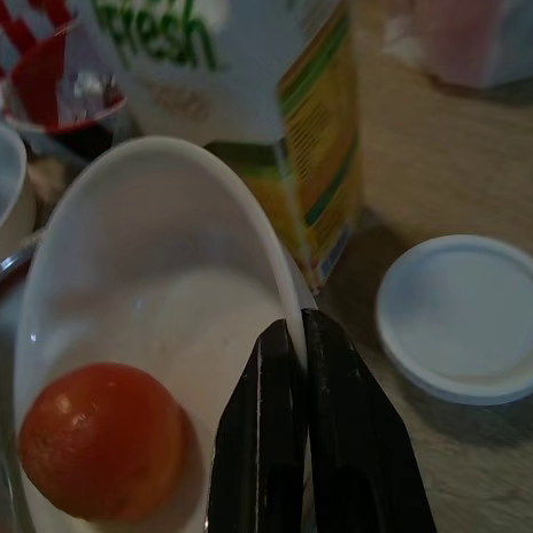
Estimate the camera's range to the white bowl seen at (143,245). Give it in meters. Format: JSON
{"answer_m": 0.169}
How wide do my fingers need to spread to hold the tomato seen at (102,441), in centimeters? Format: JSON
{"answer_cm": 5.2}
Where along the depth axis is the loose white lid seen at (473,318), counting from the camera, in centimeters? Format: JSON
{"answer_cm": 18.5}
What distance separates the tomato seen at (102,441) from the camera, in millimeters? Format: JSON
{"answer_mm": 138}
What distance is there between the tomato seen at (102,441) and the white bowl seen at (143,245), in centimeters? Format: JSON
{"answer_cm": 6.7}
